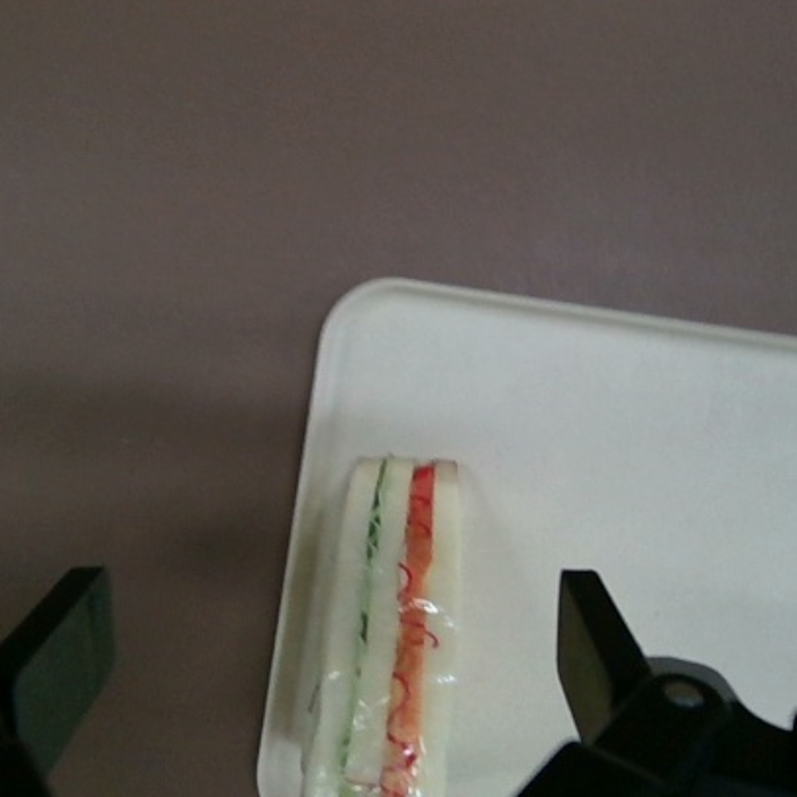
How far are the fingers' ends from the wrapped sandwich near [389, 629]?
15.0 centimeters
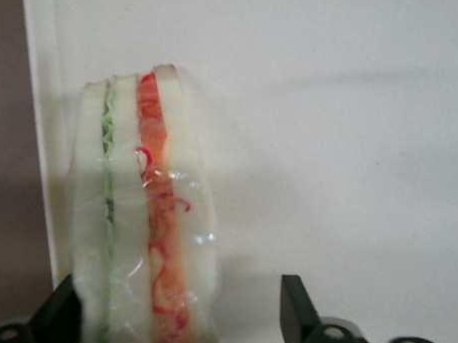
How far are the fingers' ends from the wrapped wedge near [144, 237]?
4.6 centimeters
